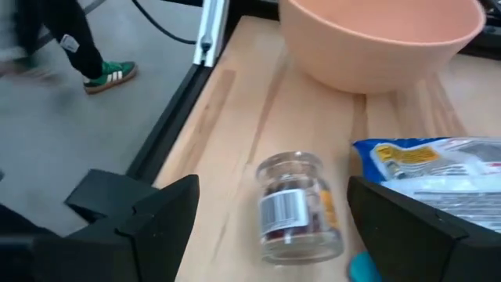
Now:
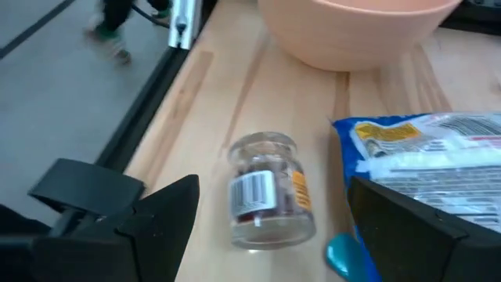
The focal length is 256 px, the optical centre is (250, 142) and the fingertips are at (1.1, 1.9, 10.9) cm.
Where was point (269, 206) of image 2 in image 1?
[301, 224]
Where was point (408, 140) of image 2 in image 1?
[428, 163]
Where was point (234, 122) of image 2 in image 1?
[257, 139]
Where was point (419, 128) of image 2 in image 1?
[438, 151]
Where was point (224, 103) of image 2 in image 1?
[247, 121]
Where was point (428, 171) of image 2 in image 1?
[451, 194]
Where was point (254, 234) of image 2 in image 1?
[283, 251]
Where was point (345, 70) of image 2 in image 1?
[362, 93]
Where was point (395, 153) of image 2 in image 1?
[417, 176]
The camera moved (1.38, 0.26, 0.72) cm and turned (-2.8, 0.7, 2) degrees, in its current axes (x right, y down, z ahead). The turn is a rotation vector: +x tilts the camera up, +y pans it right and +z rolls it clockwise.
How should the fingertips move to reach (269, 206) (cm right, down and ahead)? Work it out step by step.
Match in image 1: (301, 224)
Lens distortion: small
Corrected for the turn = (301, 224) rotated by (2.8, -0.7, -2) degrees = (300, 208)
Disparity in x = 300 − 269 = 31 px
Pixels from centre = 300 − 250 = 50 px
Depth = (focal length × move right − pixels from centre × move ahead) / disparity = (256 × 1.38 − 50 × 0.72) / 31 = (353.28 − 36) / 31 = 317.28 / 31 = 10.2 cm
Right of the camera = (x − centre x) × depth / focal length = (269 − 250) × 10.2 / 256 = 0.8 cm
Down from the camera = (y − centre y) × depth / focal length = (206 − 142) × 10.2 / 256 = 2.5 cm
Offset = (right, down, depth) − fingertips = (0.8, 2.5, 10.2) − (1.1, 1.9, 10.9) = (-0.3, 0.6, -0.7) cm
Between the fingers? yes
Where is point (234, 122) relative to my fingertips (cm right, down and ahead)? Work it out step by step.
Match in image 1: (257, 139)
Lens distortion: small
Corrected for the turn = (257, 139) rotated by (2.8, -0.7, -2) degrees = (254, 126)
Disparity in x = 254 − 234 = 20 px
Pixels from centre = 254 − 250 = 4 px
Depth = (focal length × move right − pixels from centre × move ahead) / disparity = (256 × 1.38 − 4 × 0.72) / 20 = (353.28 − 2.88) / 20 = 350.4 / 20 = 17.5 cm
Right of the camera = (x − centre x) × depth / focal length = (234 − 250) × 17.5 / 256 = -1.1 cm
Down from the camera = (y − centre y) × depth / focal length = (122 − 142) × 17.5 / 256 = -1.4 cm
Offset = (right, down, depth) − fingertips = (-1.1, -1.4, 17.5) − (1.1, 1.9, 10.9) = (-2.2, -3.3, 6.6) cm
Between the fingers? no
